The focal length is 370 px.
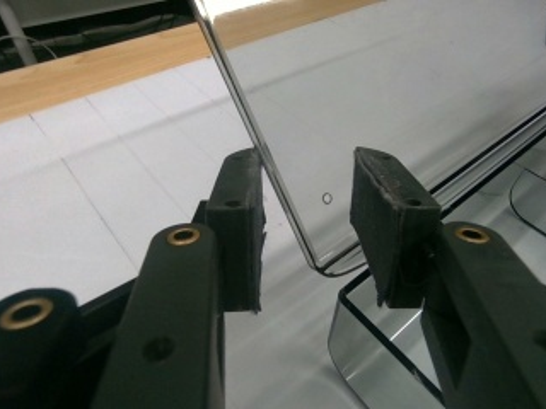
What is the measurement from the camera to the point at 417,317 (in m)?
0.137

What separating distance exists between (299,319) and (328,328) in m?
0.011

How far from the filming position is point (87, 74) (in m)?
0.283

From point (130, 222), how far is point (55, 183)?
0.048 metres

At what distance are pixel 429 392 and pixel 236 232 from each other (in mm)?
53

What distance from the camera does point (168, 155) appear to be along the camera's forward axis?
0.647ft

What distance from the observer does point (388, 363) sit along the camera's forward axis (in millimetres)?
90

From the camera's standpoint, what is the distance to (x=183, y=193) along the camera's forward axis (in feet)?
0.589

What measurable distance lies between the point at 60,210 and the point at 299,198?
121 mm

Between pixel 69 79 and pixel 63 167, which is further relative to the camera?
pixel 69 79

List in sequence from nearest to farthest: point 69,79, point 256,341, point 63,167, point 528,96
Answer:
point 256,341 → point 528,96 → point 63,167 → point 69,79

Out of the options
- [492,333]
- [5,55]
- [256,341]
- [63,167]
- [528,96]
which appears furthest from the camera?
[5,55]

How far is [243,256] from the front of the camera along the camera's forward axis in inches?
3.12

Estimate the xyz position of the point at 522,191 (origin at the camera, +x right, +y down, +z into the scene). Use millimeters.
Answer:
(128, -7, 183)

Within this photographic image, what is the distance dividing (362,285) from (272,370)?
0.056 m

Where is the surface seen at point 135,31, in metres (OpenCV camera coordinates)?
(-0.642, -0.811, 1.747)

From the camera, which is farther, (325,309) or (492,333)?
(325,309)

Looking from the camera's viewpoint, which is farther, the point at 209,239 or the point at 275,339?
the point at 275,339

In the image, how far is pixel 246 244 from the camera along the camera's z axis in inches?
3.11

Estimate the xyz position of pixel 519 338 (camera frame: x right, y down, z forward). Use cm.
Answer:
(3.4, 1.9, 5.0)

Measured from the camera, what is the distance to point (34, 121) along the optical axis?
0.699 ft

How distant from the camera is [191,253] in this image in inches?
2.78

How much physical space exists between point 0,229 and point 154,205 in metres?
0.064
